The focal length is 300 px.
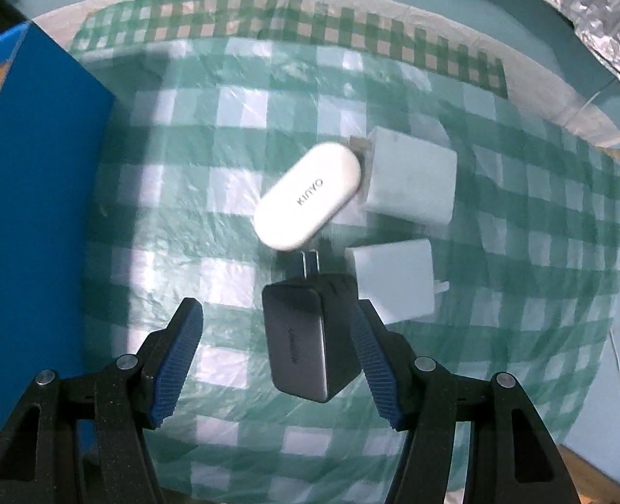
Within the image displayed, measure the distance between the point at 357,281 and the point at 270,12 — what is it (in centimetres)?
62.6

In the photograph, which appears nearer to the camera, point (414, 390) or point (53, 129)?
point (414, 390)

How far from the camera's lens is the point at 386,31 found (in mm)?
517

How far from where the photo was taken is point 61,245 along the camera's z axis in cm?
14.5

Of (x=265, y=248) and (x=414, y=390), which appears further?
(x=265, y=248)

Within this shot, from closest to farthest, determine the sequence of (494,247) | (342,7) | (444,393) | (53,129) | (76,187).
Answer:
(444,393), (53,129), (76,187), (494,247), (342,7)

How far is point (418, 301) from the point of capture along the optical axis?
0.172 metres

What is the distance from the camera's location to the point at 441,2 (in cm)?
43.1

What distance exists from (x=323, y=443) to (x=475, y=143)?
0.867ft

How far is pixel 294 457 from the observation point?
7.68 inches

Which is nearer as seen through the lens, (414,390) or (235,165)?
(414,390)

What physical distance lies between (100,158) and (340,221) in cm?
18.4

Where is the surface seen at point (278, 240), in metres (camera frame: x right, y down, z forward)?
(-0.018, -0.006, 0.166)

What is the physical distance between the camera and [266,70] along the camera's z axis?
183mm

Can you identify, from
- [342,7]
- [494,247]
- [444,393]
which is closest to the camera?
[444,393]

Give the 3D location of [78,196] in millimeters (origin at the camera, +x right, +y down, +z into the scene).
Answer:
(-161, -37, 157)

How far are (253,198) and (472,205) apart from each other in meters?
0.164

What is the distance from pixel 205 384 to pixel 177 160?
0.525 ft

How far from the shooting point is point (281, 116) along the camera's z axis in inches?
7.33

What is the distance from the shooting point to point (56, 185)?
130 mm

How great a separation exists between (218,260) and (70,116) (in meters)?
0.142

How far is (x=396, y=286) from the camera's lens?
170 millimetres

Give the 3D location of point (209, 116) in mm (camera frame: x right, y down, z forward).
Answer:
(-69, -94, 181)
